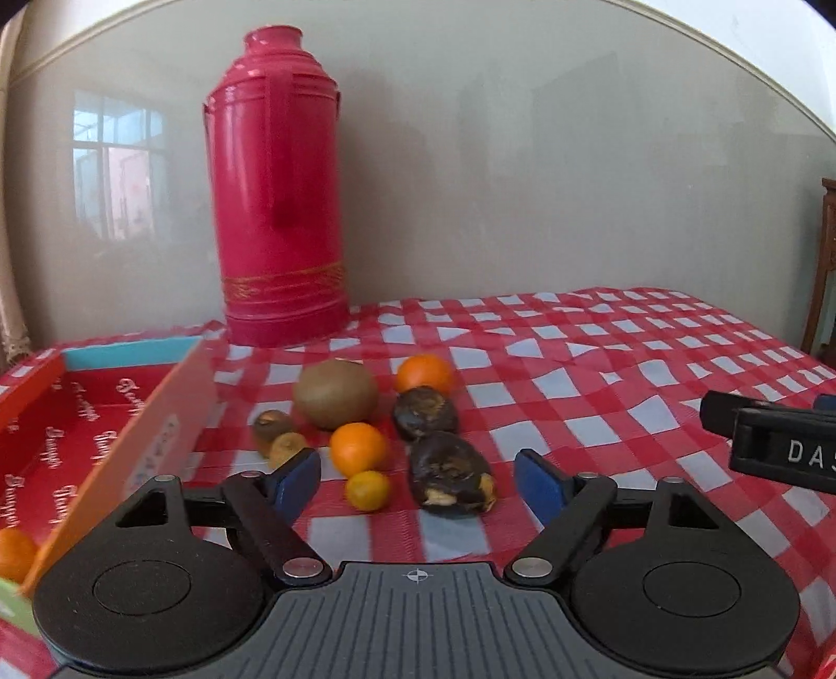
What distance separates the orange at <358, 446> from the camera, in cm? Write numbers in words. twenty centimetres
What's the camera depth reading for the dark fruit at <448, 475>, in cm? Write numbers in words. eighteen centimetres
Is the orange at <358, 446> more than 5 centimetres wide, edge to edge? nope
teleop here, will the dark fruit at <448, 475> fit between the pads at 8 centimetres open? yep
